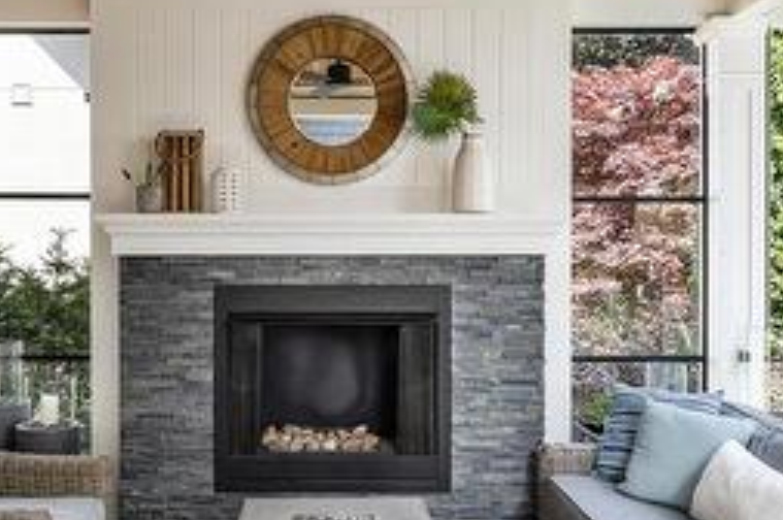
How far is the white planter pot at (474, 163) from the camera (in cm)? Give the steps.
Edges: (472, 125), (471, 213)
Actual size ≈ 38.3 cm
Size in the image = √((472 − 471)² + (213 − 125)²) = 88 px
Focal length ≈ 1020 px
Distance from the camera = focal length × actual size ÷ size in the image = 1020 × 38.3 ÷ 88 = 443.9 cm
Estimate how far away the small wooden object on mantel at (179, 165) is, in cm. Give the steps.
Edges: (179, 129), (178, 213)
Actual size ≈ 37.1 cm
Size in the image = √((179 − 178)² + (213 − 129)²) = 84 px
Distance from the camera = focal length × actual size ÷ size in the image = 1020 × 37.1 ÷ 84 = 450.5 cm
